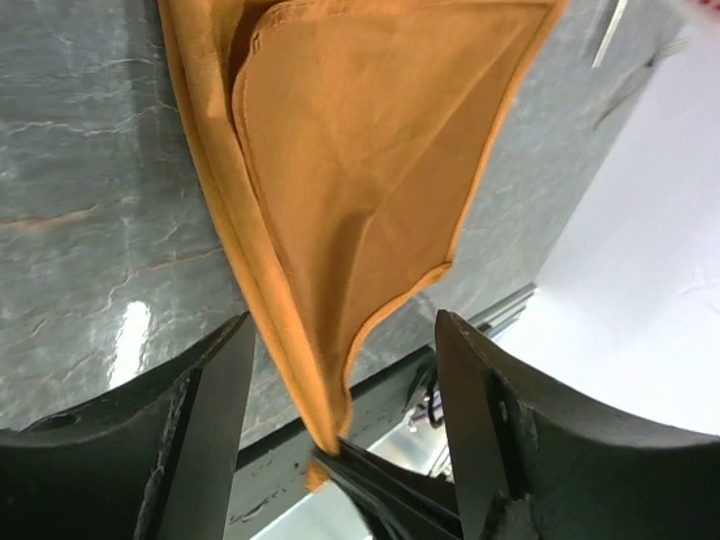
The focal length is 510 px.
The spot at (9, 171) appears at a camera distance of 0.129 metres.
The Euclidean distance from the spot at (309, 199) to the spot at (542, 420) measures 0.172 metres.
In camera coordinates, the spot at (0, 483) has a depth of 0.047 metres.
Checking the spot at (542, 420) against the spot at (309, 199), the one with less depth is the spot at (542, 420).
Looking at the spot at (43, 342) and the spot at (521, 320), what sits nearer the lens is the spot at (43, 342).
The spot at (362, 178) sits 0.256 metres from the camera.
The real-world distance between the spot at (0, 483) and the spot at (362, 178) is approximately 0.222 metres.
